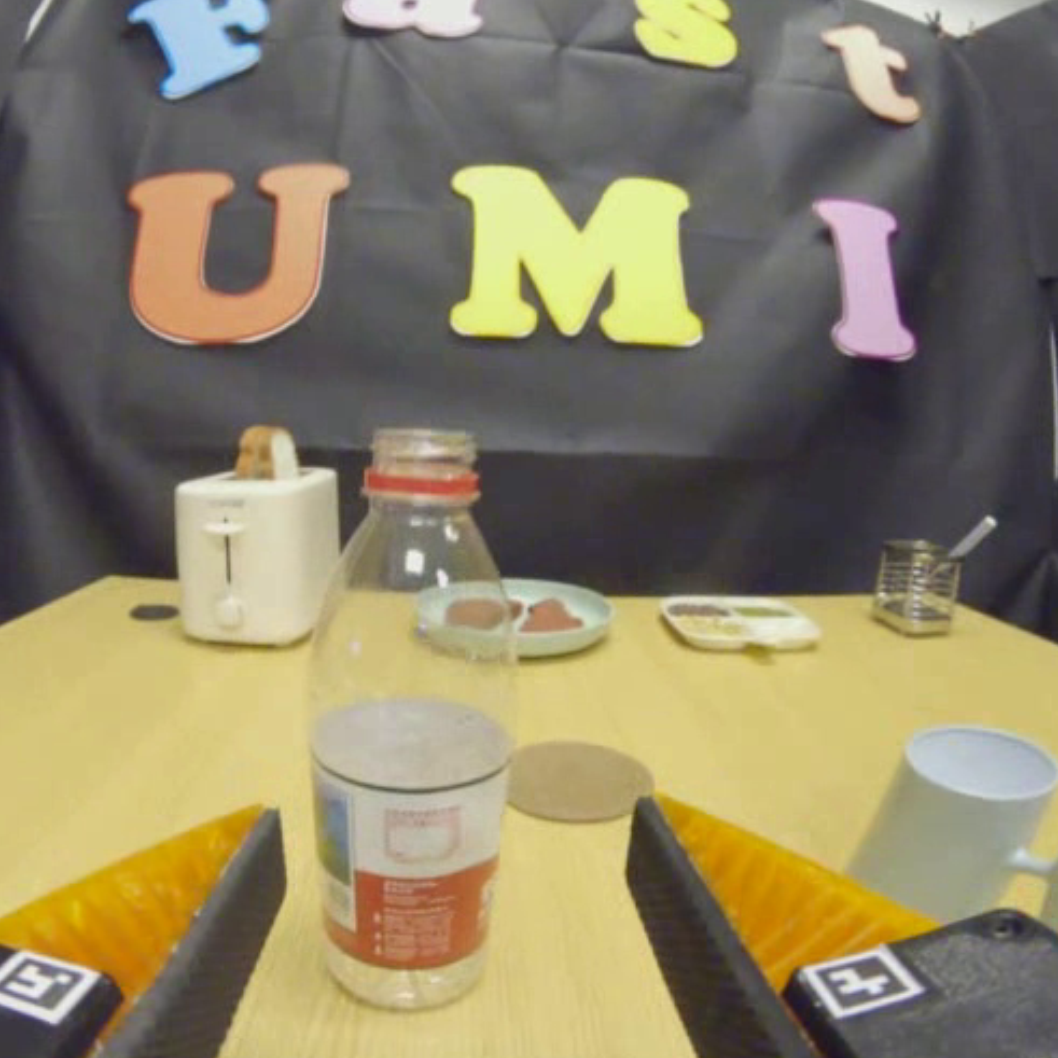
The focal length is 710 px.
Suppose the white toaster and the cup switched positions. On which side of the white toaster would the cup then be, right or left? left
If something is placed just left of the cup in the picture, is it on the side of the cup that faces the white toaster? yes
If pixel rows were numbered from the bottom of the photo upward, which of the white toaster or the cup would sit on a lower-numbered row? the cup
